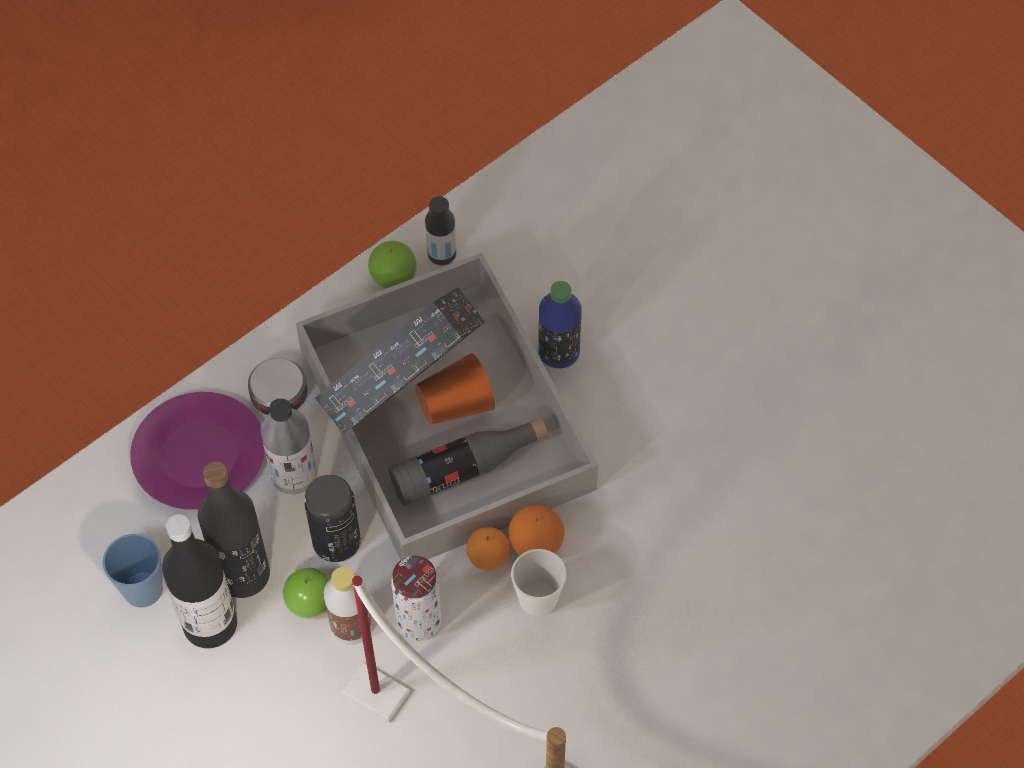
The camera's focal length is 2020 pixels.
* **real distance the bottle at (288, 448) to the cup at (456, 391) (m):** 0.26
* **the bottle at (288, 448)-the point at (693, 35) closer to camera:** bottle at (288, 448)
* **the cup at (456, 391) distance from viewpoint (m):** 2.90
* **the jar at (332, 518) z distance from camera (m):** 2.74
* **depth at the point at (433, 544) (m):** 2.82
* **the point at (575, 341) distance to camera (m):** 2.97
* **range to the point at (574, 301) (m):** 2.92
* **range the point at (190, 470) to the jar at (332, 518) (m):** 0.30
